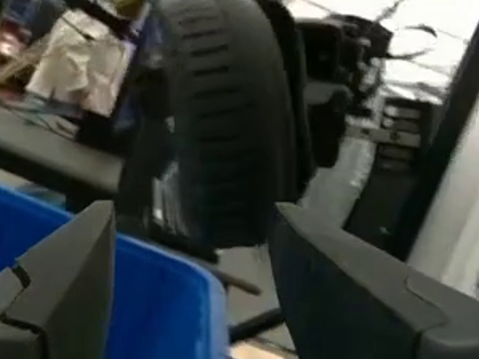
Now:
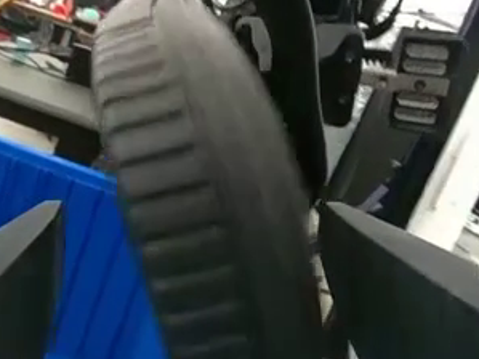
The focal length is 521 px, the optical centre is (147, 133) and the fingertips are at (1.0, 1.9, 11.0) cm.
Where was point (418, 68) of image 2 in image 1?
[395, 124]
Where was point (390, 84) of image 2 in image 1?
[371, 136]
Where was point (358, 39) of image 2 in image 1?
[344, 95]
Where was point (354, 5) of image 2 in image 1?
[346, 76]
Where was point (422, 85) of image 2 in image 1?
[396, 137]
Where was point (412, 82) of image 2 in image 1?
[388, 134]
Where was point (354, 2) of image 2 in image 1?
[346, 74]
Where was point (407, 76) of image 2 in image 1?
[386, 130]
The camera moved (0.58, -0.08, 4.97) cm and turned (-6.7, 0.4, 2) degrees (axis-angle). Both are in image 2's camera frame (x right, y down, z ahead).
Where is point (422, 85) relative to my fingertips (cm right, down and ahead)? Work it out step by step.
Same point in image 1: (396, 137)
Lens distortion: small
Corrected for the turn = (396, 137) rotated by (6.7, -0.4, -2) degrees = (392, 67)
Shift in x = 392 − 422 = -30 px
Pixels from centre = 392 − 147 = 245 px
Depth = (focal length × move right − pixels from centre × move ahead) / shift = (521 × 0.58 − 245 × 4.97) / (-30) = (302.18 − 1217.65) / (-30) = -915.47 / (-30) = 30.5 cm
Right of the camera = (x − centre x) × depth / focal length = (422 − 147) × 30.5 / 521 = 16.1 cm
Down from the camera = (y − centre y) × depth / focal length = (85 − 133) × 30.5 / 521 = -2.8 cm
From the fingertips = (right, down, depth) − fingertips = (16.1, -2.8, 30.5) − (1.0, 1.9, 11.0) = (15.1, -4.7, 19.5) cm
Between the fingers? no
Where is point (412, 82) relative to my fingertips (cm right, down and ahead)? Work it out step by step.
Same point in image 1: (388, 134)
Lens distortion: small
Corrected for the turn = (388, 134) rotated by (6.7, -0.4, -2) degrees = (384, 64)
Shift in x = 384 − 412 = -28 px
Pixels from centre = 384 − 147 = 237 px
Depth = (focal length × move right − pixels from centre × move ahead) / shift = (521 × 0.58 − 237 × 4.97) / (-28) = (302.18 − 1177.89) / (-28) = -875.71 / (-28) = 31.3 cm
Right of the camera = (x − centre x) × depth / focal length = (412 − 147) × 31.3 / 521 = 15.9 cm
Down from the camera = (y − centre y) × depth / focal length = (82 − 133) × 31.3 / 521 = -3.1 cm
From the fingertips = (right, down, depth) − fingertips = (15.9, -3.1, 31.3) − (1.0, 1.9, 11.0) = (14.9, -5.0, 20.3) cm
Between the fingers? no
